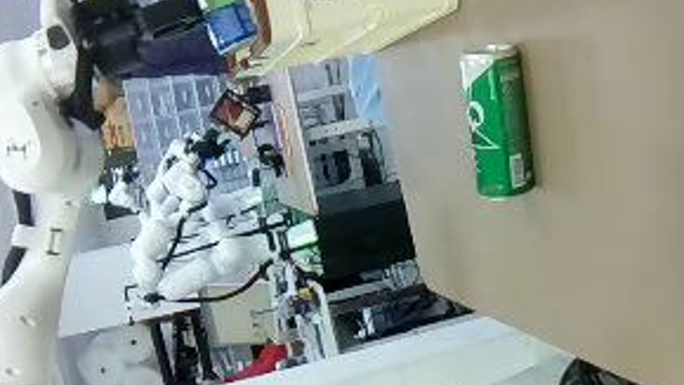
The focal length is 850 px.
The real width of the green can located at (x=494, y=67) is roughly 49 millimeters.
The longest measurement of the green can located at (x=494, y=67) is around 131 millimeters.
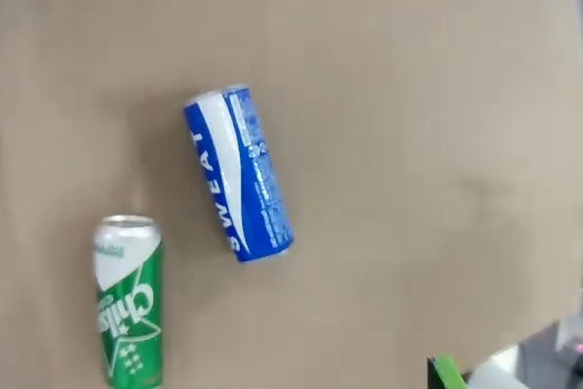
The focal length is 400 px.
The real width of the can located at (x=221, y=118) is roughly 52 millimeters.
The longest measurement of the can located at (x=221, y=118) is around 132 millimeters.
